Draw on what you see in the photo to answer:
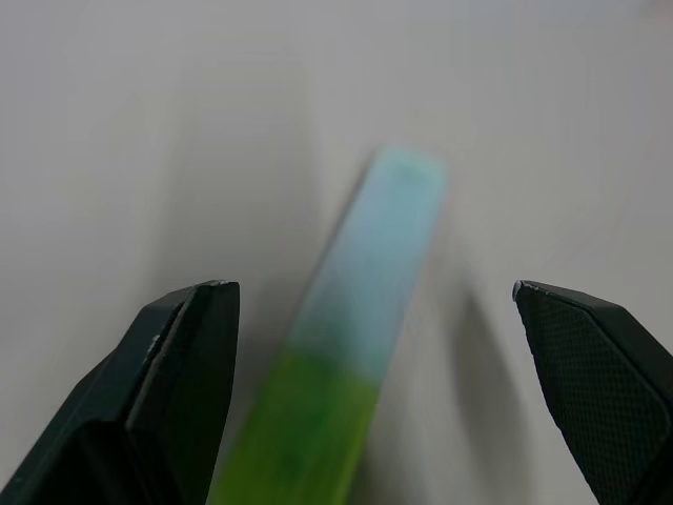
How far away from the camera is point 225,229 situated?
0.13 meters

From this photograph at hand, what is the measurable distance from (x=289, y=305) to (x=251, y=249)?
0.87 inches

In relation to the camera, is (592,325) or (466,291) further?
(466,291)

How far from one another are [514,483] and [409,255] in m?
0.06

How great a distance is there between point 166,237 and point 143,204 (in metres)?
0.01

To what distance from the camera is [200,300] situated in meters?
0.08

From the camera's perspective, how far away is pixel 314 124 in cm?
15.6

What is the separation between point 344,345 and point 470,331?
3.8 cm

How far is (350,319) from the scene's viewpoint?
0.11 metres

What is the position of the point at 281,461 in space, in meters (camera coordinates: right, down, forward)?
(-0.011, 0.045, 0.089)

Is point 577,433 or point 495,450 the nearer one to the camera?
point 577,433

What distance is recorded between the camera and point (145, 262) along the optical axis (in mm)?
116

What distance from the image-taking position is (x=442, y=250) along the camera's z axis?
0.13 meters

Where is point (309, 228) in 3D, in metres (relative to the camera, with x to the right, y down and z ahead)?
(-0.007, -0.007, 0.130)

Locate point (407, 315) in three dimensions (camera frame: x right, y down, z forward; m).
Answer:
(0.021, 0.018, 0.116)

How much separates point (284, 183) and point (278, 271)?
3.5 cm

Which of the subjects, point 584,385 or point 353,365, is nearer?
point 584,385

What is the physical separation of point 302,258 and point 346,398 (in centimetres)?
4.3

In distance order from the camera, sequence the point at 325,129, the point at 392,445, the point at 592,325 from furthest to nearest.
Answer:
the point at 325,129 → the point at 392,445 → the point at 592,325

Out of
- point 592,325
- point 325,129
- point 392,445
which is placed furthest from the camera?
point 325,129

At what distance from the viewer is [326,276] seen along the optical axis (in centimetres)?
11.5

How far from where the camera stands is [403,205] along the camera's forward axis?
0.412 feet

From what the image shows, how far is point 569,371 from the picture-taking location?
7.9 centimetres
